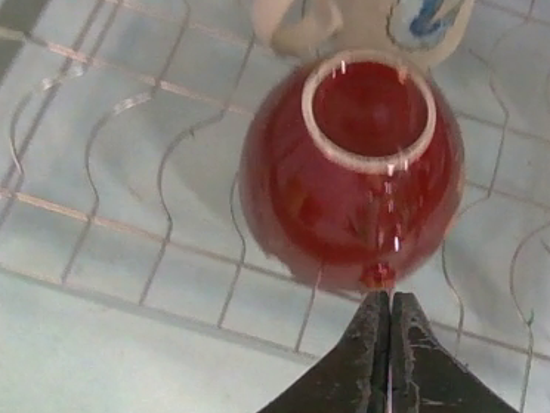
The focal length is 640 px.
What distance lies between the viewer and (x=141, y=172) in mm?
391

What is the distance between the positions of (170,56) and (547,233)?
0.26 m

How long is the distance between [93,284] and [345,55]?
19.0cm

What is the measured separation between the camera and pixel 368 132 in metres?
0.26

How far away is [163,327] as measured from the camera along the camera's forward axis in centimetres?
35.8

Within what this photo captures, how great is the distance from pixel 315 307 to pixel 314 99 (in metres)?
0.14

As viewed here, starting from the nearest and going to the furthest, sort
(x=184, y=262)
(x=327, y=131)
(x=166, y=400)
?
(x=327, y=131), (x=166, y=400), (x=184, y=262)

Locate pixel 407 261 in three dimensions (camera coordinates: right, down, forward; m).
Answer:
(0.061, 0.025, 0.285)

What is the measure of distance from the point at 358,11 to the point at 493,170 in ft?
0.45

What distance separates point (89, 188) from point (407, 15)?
20.3 centimetres

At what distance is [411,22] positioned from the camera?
0.32m

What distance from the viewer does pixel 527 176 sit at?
389 mm

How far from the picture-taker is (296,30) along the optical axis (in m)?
0.33

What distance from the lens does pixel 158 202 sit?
0.38m

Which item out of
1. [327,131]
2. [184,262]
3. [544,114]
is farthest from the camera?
[544,114]

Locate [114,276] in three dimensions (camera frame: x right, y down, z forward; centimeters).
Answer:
(-8.5, 3.8, 36.8)

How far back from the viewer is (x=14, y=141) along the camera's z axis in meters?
0.40

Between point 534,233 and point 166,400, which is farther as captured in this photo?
point 534,233

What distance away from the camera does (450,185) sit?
278 mm

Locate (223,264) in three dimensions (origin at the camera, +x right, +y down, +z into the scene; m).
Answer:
(-0.027, 0.033, 0.370)

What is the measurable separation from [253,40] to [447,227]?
20.0 centimetres

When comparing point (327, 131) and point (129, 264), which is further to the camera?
point (129, 264)

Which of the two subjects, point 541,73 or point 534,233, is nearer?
point 534,233
